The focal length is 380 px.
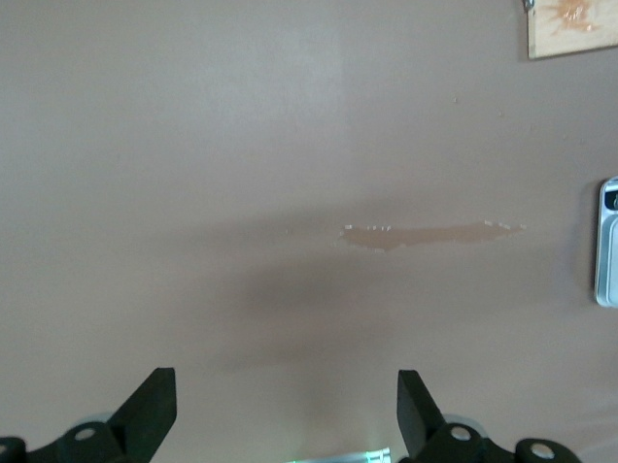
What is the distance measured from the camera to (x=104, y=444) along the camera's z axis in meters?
0.101

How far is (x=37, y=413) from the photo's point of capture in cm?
60.4

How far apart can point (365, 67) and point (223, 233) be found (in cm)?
30.1

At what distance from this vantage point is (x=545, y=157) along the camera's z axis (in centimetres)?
53.9

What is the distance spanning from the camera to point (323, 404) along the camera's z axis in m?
0.622

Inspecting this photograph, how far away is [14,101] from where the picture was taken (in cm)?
49.4

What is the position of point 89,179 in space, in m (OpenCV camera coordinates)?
(-0.303, -0.073, 0.521)

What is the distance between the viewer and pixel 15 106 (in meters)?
0.495

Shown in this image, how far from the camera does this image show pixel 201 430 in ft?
2.052

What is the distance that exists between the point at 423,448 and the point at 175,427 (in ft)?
2.097

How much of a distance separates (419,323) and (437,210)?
0.602ft

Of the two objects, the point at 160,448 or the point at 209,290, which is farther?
the point at 160,448

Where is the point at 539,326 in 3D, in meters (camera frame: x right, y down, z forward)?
(0.376, 0.155, 0.603)

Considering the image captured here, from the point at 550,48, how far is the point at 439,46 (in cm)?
14.9

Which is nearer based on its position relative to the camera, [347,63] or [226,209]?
[347,63]

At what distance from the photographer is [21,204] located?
525 millimetres

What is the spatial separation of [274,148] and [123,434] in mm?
444

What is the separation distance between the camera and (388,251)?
0.564 meters

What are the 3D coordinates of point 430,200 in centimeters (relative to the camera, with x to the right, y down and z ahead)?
(17.8, -4.5, 54.8)

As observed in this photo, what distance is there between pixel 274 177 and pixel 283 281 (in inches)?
6.14

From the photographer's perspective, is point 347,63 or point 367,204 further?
point 367,204
